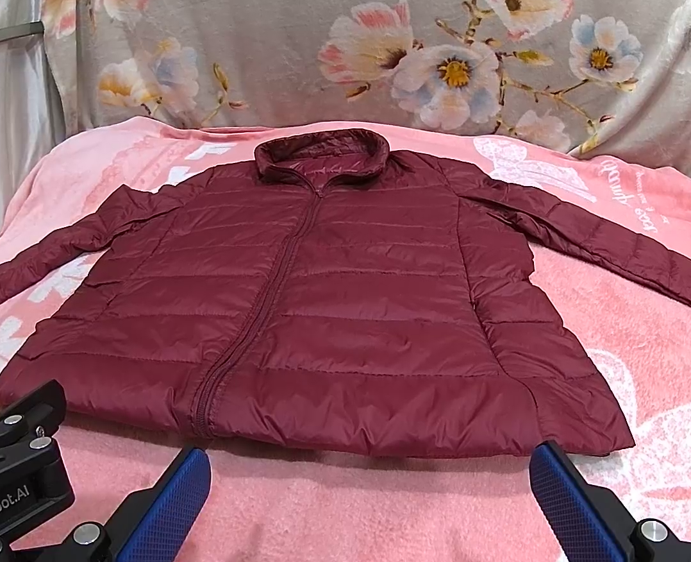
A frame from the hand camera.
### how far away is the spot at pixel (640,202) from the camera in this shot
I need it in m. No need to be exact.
0.61 m

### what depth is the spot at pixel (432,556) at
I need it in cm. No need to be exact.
16 cm

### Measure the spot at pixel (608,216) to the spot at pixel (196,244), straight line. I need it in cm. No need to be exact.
58 cm

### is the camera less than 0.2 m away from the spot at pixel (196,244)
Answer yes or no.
no

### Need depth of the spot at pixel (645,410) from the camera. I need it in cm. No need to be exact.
22 cm

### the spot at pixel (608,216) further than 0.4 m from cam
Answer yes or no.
yes

